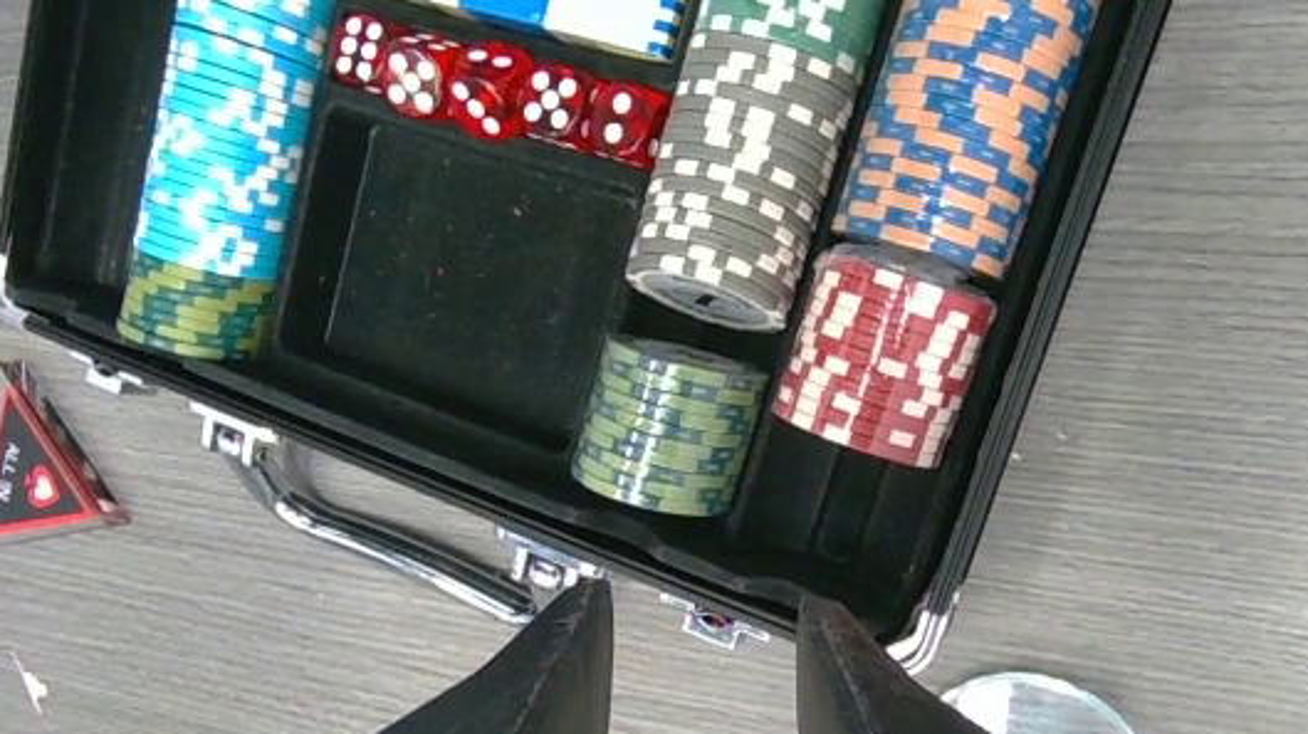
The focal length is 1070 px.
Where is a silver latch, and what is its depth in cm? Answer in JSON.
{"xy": [708, 628], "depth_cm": 25.6}
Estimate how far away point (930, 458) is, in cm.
23.2
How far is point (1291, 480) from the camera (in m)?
0.242
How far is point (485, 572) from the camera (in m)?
0.310
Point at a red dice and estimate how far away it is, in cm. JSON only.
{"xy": [498, 63], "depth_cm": 26.6}
